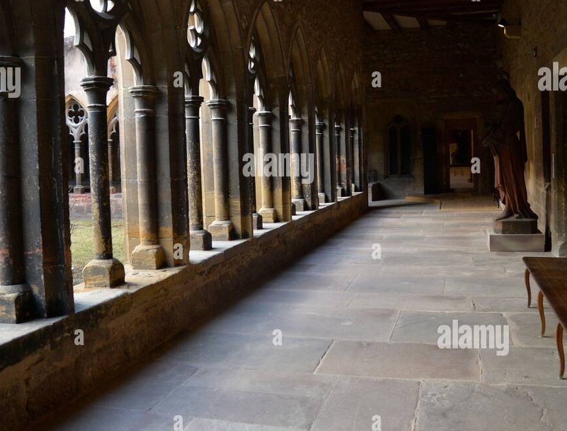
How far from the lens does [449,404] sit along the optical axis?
9.29ft

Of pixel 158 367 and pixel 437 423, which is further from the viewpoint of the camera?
pixel 158 367

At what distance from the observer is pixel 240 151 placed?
5651 mm

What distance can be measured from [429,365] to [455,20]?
12.9m

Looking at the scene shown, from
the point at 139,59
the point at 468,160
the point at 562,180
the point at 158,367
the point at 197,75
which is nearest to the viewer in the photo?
the point at 158,367

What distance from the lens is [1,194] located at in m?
2.91

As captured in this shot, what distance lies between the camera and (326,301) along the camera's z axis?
4883 mm

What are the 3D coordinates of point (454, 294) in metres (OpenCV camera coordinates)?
(1.31, 0.60, 4.97)

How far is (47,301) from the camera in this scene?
9.69 ft

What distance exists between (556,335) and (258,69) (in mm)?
4266

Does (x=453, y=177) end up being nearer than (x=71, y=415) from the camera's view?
No

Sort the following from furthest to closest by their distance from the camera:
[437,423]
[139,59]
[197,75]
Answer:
1. [197,75]
2. [139,59]
3. [437,423]

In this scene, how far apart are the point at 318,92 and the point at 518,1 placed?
3732mm

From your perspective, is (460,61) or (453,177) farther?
(453,177)

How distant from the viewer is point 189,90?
4856 mm

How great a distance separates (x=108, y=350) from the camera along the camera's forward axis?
3.32m

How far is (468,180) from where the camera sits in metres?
22.9

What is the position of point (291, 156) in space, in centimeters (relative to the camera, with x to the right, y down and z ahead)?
(10, -74, 811)

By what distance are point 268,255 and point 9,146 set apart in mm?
3477

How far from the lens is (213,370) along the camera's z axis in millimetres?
3371

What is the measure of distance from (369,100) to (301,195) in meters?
8.24

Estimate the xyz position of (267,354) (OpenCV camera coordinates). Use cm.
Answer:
(-9, 77, 362)

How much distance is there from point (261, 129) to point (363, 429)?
4727 millimetres
